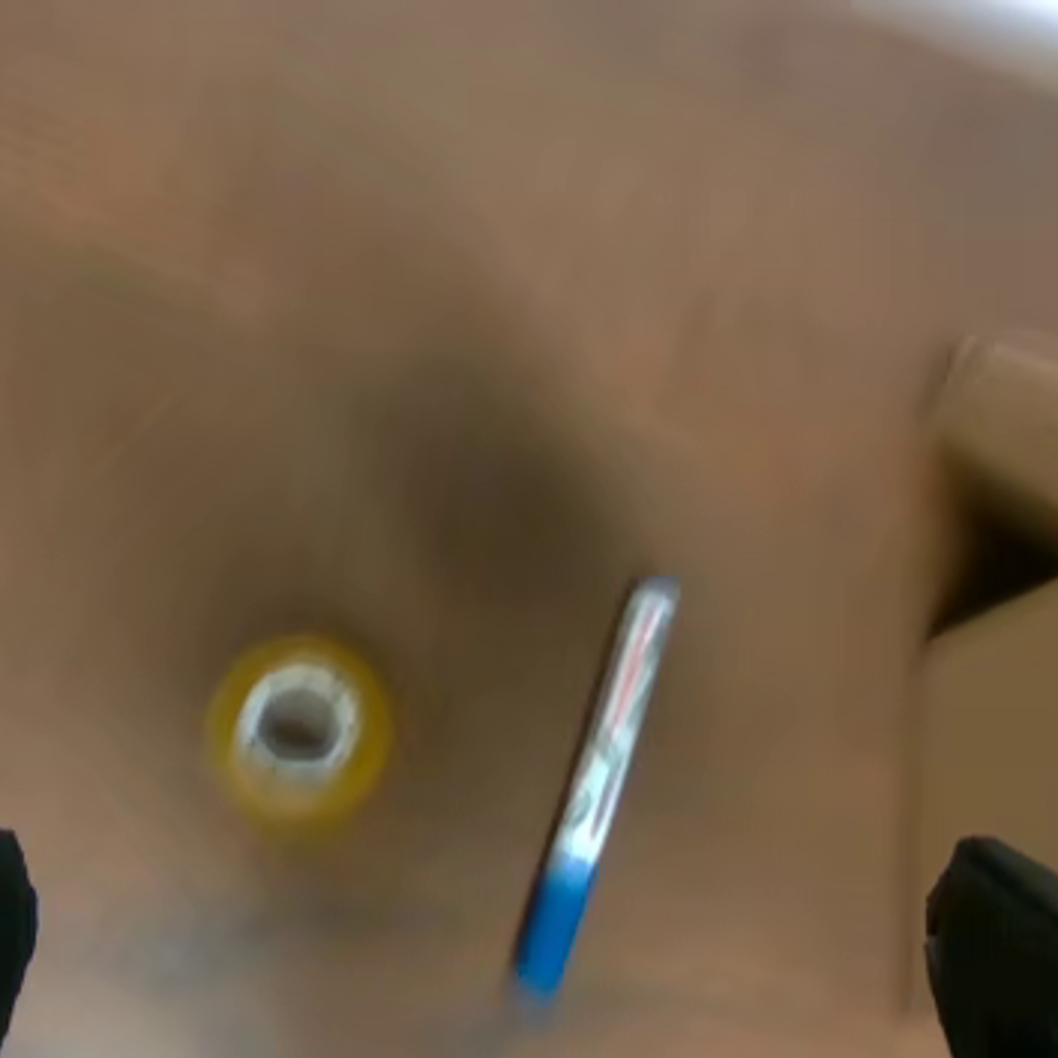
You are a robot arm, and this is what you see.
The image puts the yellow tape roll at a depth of 31.2 centimeters.
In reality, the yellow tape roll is 5.8 centimeters wide.
